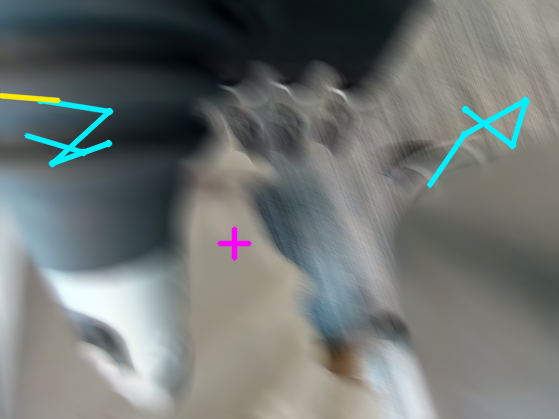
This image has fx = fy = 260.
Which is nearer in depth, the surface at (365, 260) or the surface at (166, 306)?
the surface at (166, 306)
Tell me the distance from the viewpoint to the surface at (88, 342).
60mm
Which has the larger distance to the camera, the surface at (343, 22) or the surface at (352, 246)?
the surface at (352, 246)
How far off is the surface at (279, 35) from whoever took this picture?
64mm
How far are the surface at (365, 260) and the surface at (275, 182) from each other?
276mm
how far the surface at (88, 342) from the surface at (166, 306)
18mm
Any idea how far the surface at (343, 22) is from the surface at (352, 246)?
564mm
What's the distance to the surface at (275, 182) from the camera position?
638mm
